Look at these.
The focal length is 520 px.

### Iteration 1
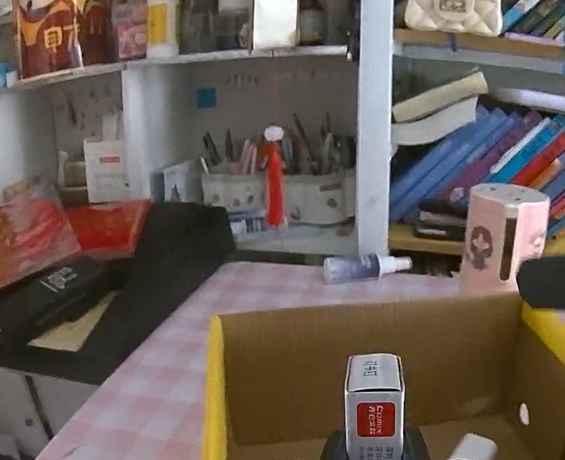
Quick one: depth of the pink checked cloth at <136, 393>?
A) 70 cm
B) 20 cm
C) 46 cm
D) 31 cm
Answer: C
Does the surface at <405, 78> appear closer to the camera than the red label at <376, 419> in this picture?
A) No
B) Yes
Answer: A
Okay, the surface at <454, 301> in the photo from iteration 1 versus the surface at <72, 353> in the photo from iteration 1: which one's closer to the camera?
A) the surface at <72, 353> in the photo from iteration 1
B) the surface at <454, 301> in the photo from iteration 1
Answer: B
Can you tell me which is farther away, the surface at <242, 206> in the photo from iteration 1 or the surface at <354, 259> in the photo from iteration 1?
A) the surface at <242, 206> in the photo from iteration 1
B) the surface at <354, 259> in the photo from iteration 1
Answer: A

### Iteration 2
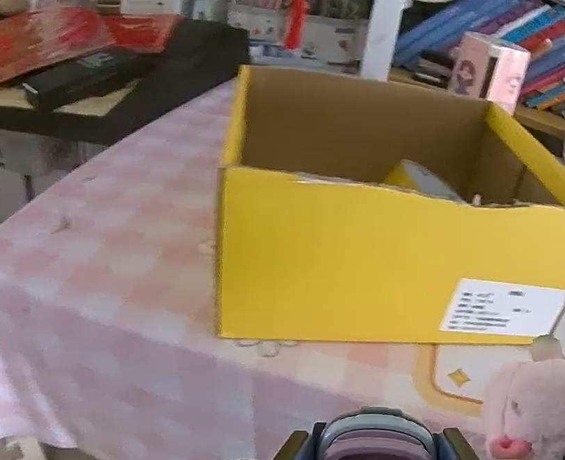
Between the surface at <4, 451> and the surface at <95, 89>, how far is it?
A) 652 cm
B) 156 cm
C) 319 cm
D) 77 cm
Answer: D
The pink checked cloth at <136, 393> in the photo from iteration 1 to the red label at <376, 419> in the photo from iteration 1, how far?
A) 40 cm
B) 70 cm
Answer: A
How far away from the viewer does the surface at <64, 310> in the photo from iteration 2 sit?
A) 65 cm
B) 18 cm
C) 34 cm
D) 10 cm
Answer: C
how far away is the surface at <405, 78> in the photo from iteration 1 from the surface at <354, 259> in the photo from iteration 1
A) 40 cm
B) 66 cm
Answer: A
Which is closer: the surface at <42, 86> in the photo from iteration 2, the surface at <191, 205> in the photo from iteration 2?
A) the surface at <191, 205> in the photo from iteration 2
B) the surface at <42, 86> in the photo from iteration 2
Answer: A
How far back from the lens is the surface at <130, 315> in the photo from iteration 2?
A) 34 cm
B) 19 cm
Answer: A
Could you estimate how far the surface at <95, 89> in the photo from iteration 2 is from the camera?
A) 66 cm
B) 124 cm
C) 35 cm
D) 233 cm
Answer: A
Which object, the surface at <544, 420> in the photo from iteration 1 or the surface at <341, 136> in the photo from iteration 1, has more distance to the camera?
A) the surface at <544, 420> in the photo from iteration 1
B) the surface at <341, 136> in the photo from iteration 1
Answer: B
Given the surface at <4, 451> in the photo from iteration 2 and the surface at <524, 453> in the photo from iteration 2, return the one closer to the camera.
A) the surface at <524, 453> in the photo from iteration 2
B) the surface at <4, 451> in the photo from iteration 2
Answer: A
